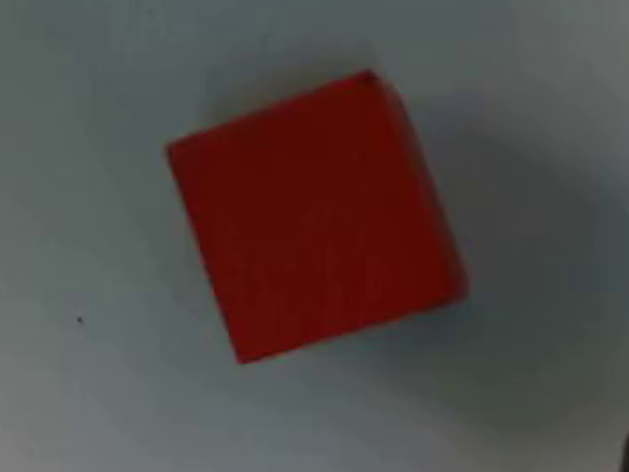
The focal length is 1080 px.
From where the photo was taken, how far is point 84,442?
0.296 m

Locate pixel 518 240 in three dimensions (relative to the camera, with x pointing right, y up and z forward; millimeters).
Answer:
(51, -1, 273)

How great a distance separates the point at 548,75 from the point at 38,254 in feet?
0.478

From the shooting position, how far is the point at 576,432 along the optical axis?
0.270 metres

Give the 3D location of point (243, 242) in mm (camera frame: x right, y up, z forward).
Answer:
(-15, -1, 231)

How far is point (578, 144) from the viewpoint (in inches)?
10.64

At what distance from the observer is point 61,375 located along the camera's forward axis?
298 millimetres

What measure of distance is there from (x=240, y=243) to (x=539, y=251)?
8.3 centimetres

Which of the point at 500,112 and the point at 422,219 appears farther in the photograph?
the point at 500,112

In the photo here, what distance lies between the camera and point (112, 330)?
0.968ft

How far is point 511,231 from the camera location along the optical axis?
0.273 metres

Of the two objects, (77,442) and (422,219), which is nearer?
(422,219)

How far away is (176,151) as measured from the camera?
0.235 meters

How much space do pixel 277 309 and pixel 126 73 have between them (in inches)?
3.91

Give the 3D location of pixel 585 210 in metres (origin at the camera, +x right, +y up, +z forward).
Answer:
(0.067, 0.006, 0.270)

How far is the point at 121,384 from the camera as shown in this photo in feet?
0.965

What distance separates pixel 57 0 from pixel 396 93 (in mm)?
99

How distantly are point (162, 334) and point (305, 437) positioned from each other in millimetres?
48

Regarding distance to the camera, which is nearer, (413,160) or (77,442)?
(413,160)

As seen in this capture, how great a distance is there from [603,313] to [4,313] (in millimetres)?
161

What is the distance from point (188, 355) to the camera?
0.290 metres
